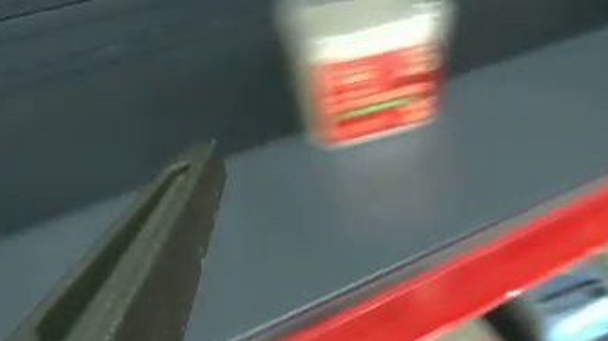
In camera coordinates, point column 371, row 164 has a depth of 38 cm.
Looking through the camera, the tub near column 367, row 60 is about 36 cm away.
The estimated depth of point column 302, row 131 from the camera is 42 cm.
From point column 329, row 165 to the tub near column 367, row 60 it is 7 cm.
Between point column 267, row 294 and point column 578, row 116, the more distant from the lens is point column 578, row 116.
